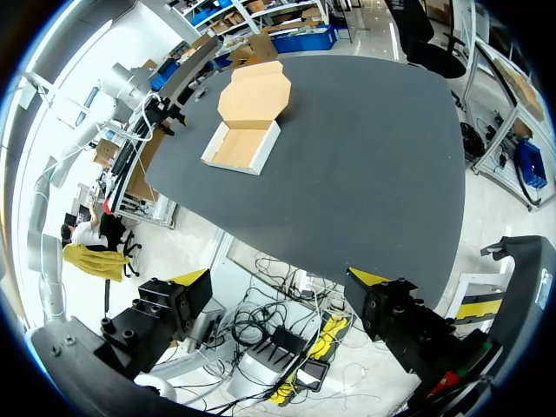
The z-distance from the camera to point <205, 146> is 56.4 cm.
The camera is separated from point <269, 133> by 41.8 cm.
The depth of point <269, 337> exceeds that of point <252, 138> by 41.9 cm.
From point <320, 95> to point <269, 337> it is 119.8 cm.
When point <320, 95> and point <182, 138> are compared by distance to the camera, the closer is point <320, 95>.
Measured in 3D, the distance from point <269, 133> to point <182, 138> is 48.3 cm.
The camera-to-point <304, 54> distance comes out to 173.9 cm.
